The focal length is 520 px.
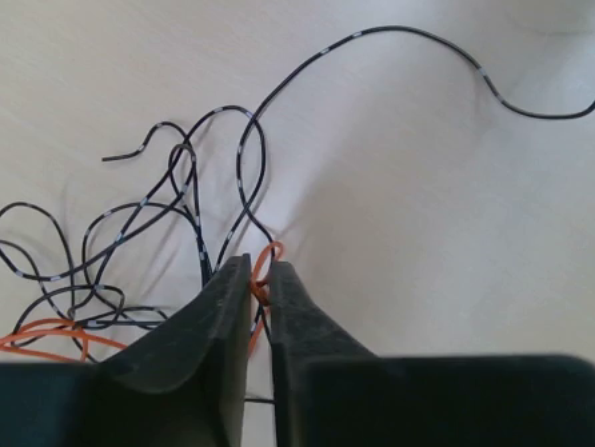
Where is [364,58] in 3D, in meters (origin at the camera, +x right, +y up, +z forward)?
(0.024, 0.059, 0.186)

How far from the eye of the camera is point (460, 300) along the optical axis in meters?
0.196

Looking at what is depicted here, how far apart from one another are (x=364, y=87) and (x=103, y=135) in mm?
102

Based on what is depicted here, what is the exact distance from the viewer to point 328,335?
0.089 metres

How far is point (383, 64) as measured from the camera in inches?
7.32

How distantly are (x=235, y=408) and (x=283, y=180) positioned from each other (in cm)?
10.9

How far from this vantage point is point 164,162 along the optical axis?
0.656ft

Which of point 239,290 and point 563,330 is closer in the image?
point 239,290

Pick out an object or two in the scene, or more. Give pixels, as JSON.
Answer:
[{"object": "orange cable", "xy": [275, 250]}, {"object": "cables", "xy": [184, 183]}]

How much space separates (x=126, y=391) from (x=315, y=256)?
0.524 feet

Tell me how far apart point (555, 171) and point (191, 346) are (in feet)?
0.503

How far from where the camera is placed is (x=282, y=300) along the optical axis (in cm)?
10.6

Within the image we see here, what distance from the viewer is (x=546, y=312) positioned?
0.194 meters

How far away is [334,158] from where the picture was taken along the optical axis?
19.3 cm

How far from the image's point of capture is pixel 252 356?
8.19 inches

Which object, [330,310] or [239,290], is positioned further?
[330,310]

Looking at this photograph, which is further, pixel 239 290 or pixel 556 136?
pixel 556 136

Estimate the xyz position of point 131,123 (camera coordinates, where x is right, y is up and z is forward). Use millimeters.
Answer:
(-64, 39, 199)
